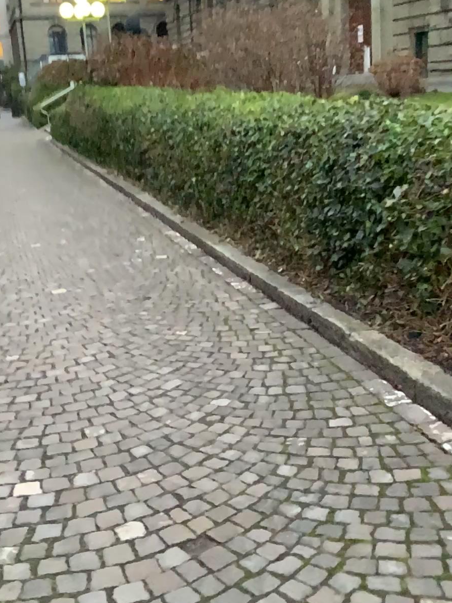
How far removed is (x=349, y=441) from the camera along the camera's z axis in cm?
320

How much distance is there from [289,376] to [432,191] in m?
1.18

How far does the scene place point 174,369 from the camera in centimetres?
412

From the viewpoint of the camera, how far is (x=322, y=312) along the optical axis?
4741 mm

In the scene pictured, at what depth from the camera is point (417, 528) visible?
255 centimetres

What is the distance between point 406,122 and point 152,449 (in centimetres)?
247

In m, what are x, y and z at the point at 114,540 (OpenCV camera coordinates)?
(-0.36, 0.77, 2.62)

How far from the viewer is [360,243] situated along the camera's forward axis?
4720 millimetres

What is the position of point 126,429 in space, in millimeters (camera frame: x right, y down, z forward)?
(-426, 546, 3449)

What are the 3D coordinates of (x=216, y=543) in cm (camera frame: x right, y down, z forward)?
(-3, 76, 256)

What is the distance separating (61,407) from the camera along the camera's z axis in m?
3.75

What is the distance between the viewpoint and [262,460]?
3.09m

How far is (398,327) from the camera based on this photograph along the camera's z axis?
14.0 feet

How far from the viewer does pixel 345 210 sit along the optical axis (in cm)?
487
